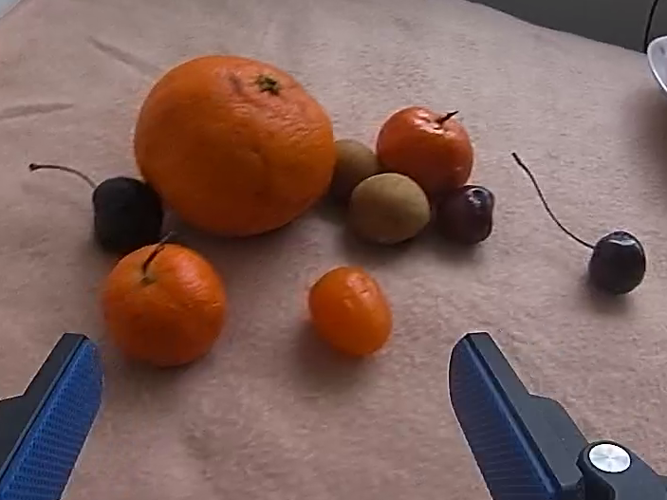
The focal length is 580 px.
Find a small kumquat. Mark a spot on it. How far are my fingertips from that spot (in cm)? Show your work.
Where the fingertips would meet: pixel (275, 342), depth: about 13.1 cm
Small kumquat: pixel (350, 310), depth: about 17.2 cm
Ahead = object depth - fingertip depth = 17.2 - 13.1 = 4.1 cm
Right of the fingertips: about 2.2 cm
Down from the fingertips: about 0.1 cm
Straight-line distance = sqrt(ahead^2 + right^2 + down^2) = sqrt(4.1^2 + 2.2^2 + 0.1^2) = 4.7 cm
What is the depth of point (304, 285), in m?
0.200
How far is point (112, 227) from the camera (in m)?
0.200
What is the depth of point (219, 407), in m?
0.163
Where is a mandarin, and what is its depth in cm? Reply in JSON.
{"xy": [162, 304], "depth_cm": 16.0}
